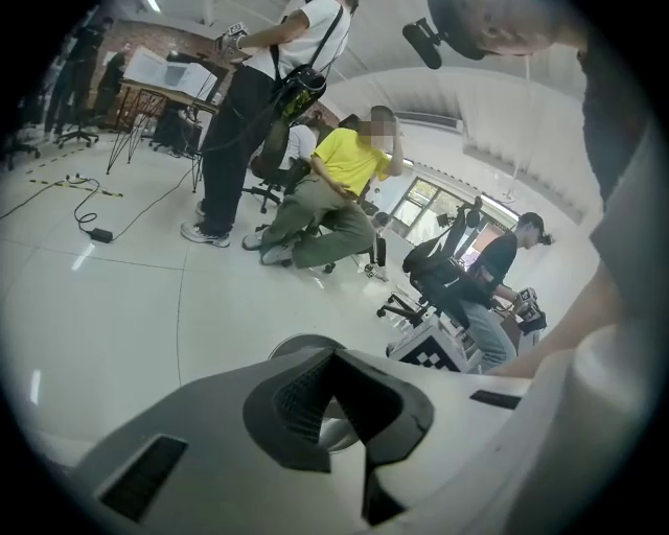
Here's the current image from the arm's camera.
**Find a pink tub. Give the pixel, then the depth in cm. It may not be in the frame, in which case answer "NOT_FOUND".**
NOT_FOUND

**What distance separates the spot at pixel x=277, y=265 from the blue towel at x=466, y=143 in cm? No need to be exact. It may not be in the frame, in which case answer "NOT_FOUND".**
NOT_FOUND

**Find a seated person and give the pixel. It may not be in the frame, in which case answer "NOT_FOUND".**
x=336, y=199

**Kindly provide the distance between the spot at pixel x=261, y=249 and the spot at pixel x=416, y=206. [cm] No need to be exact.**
544 centimetres

